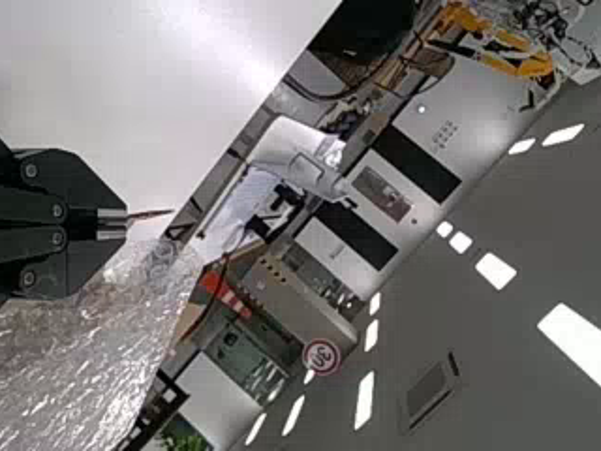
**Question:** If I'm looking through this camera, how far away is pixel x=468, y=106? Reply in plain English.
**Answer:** That's 31.9 ft.

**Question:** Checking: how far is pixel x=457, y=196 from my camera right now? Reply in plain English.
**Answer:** It's about 32.7 ft away.

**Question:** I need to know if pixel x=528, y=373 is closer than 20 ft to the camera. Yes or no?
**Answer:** yes

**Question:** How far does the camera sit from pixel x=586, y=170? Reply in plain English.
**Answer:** Approximately 16.4 ft.

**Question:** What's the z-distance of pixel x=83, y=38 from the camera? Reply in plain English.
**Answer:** I'd say 0.9 ft.

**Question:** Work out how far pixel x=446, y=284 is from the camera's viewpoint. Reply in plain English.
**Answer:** Pixel x=446, y=284 sits about 20.7 ft away.

